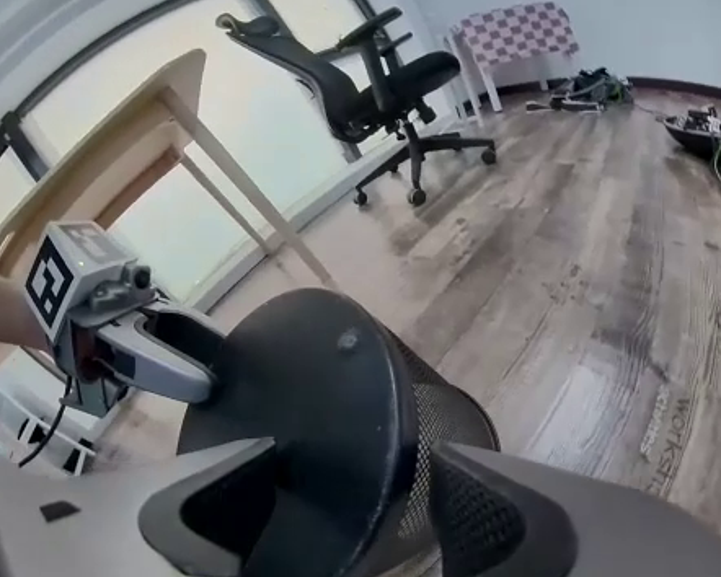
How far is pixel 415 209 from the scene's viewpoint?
0.904 meters

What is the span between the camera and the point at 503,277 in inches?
18.62

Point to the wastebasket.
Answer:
(318, 421)

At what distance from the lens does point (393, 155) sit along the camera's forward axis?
3.595 feet

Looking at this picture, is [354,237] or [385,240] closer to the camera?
[385,240]

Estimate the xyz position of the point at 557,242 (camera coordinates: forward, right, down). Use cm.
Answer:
(47.1, 43.4, -11.6)

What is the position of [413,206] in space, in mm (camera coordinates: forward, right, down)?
(932, 202, -318)

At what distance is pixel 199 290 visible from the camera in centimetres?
131.0

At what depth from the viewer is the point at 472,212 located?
0.711 metres

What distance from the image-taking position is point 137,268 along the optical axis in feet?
0.573

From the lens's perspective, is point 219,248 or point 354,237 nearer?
point 354,237

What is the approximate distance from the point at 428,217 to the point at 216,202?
4.366ft

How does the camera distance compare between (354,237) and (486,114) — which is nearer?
(354,237)

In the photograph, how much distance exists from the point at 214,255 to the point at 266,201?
1064 millimetres

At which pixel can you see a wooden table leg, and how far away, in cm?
(222, 162), 59.3 cm

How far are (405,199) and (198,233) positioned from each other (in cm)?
126.5

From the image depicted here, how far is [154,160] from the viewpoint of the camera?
0.821 metres

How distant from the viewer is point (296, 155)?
5.382ft

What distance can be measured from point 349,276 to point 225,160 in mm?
483
